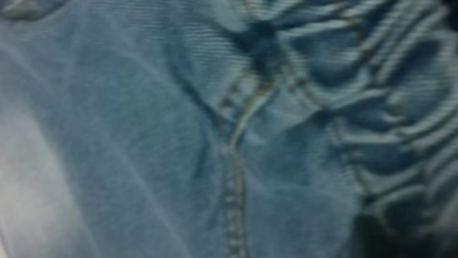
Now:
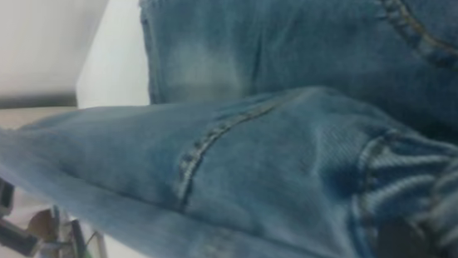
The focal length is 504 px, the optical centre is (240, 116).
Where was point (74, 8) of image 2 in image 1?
out of view
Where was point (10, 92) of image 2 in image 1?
out of view
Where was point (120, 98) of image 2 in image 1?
out of view
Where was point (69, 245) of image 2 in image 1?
out of view
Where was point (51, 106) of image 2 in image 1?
out of view
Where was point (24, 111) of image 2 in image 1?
out of view
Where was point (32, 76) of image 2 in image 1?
out of view
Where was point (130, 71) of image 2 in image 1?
out of view
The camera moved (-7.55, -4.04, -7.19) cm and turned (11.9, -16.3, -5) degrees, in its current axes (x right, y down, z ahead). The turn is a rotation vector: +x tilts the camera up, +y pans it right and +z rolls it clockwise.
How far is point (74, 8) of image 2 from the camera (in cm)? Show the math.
Match in image 1: out of view, so can't triangulate
Depth by eye ≈ 82.5 cm
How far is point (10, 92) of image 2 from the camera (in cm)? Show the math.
Match in image 1: out of view, so can't triangulate
Depth by eye ≈ 107.4 cm
